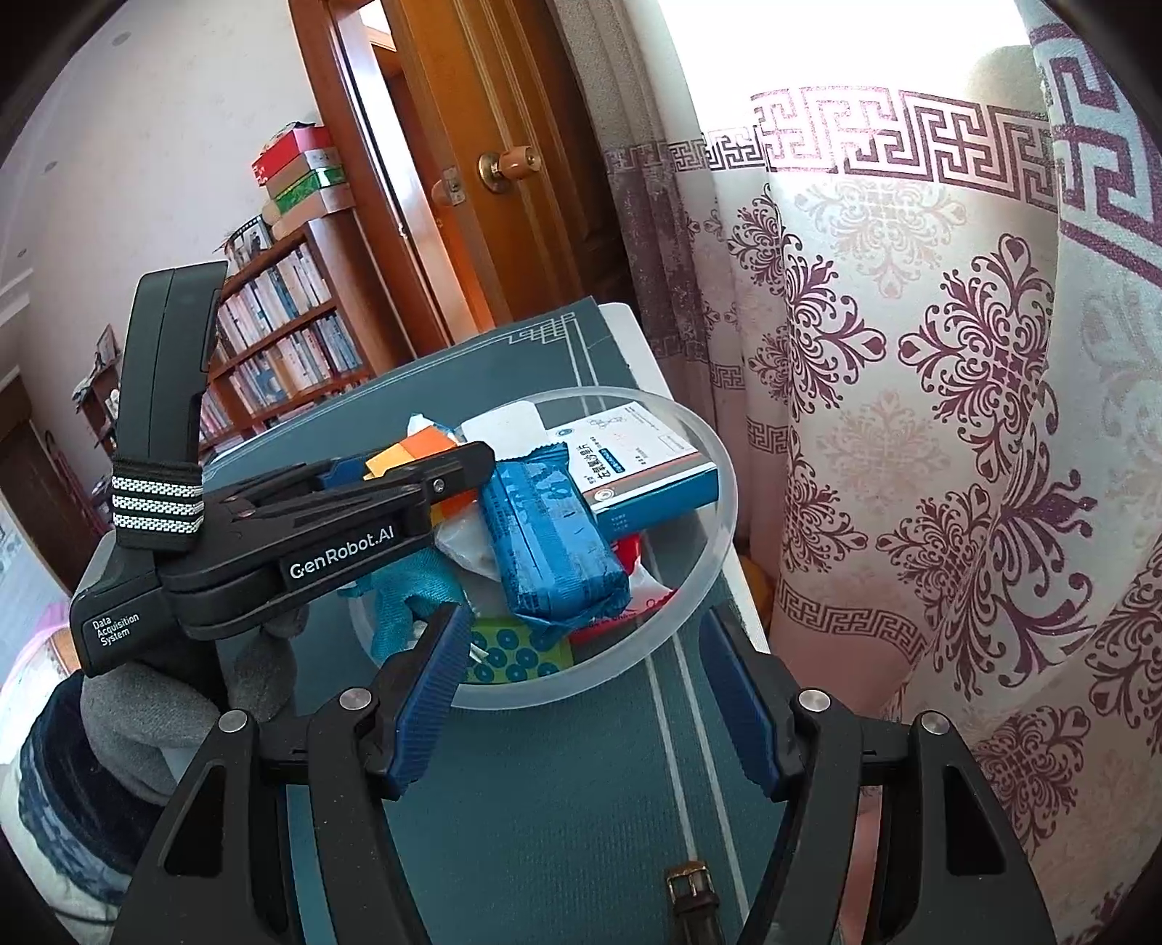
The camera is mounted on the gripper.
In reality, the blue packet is 5 cm wide.
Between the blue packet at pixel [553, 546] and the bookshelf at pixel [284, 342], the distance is 158 cm.
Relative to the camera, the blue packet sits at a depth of 18 cm.
